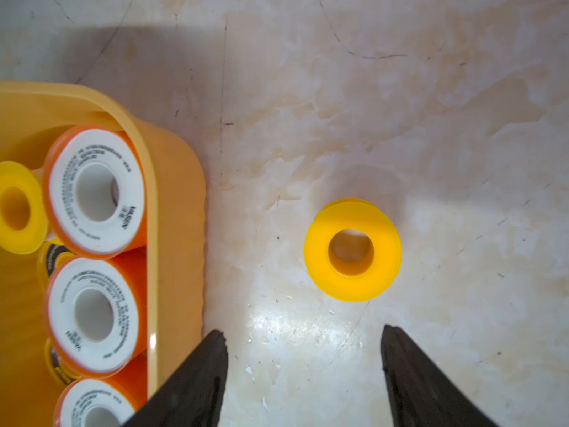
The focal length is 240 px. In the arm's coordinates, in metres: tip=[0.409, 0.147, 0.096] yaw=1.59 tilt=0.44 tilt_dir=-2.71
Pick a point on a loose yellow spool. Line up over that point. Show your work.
Loose yellow spool: at (352, 251)
Spot straight below the gripper: (323, 287)
Offset right in the picture ≈ 0.017 m
Offset up in the picture ≈ 0.018 m
Picture right, in the arm's axes = (cos(yaw), sin(yaw)) = (cos(1.59), sin(1.59)) = (-0.019, 1.000)
Picture up, in the arm's axes = (-sin(yaw), cos(yaw)) = (-1.000, -0.019)
Move = offset right × picture right + offset up × picture up = 0.017 × (-0.019, 1.000) + 0.018 × (-1.000, -0.019) = (-0.018, 0.017) m
Goal = tip + move = (0.409, 0.147) + (-0.018, 0.017) = (0.391, 0.164) m
Length of the move = √((-0.018)² + 0.017²) = 0.025 m
Lined up before the move (within 0.02 m)? 0.025 ≥ 0.02, so no
